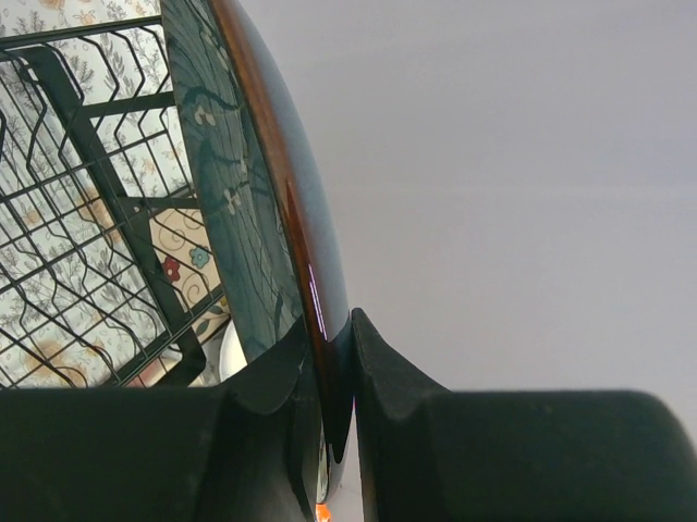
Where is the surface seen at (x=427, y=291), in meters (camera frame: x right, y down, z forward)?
(0.139, 0.043, 0.680)

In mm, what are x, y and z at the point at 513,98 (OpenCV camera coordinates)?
(200, -192, 488)

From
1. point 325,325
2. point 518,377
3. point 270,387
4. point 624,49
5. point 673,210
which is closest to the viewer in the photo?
point 270,387

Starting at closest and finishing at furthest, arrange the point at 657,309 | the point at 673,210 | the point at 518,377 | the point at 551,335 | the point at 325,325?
the point at 325,325
the point at 673,210
the point at 657,309
the point at 551,335
the point at 518,377

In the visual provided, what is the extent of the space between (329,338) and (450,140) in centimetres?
48.7

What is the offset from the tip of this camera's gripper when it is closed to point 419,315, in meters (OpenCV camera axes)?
(0.134, 0.067, 0.561)

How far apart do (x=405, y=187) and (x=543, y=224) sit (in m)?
0.189

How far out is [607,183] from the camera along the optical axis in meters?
0.480

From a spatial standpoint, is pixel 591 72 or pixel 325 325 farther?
pixel 591 72

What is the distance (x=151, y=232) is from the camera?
561mm

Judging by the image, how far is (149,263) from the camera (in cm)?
56.4

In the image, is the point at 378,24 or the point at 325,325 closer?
the point at 325,325

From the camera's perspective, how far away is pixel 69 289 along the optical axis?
0.486 meters

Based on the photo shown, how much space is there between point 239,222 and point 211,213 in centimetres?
2.7

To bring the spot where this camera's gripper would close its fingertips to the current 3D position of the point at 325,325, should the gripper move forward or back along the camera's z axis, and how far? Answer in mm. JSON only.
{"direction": "back", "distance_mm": 32}

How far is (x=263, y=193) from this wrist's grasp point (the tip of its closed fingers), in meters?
0.050

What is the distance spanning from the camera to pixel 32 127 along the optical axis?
441 millimetres

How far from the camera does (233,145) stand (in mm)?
155

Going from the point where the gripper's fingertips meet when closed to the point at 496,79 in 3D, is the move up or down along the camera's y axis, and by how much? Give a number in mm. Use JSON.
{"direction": "up", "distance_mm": 231}

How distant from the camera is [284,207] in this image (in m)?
0.112

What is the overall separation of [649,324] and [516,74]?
1.152 ft

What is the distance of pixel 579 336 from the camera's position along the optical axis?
0.588m

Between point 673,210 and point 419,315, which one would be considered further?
point 419,315

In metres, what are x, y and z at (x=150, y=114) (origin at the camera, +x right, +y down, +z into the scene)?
(-0.248, -0.197, 0.556)

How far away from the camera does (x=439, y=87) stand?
52.1 cm

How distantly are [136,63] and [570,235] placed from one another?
0.585 m

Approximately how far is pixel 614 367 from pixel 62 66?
779mm
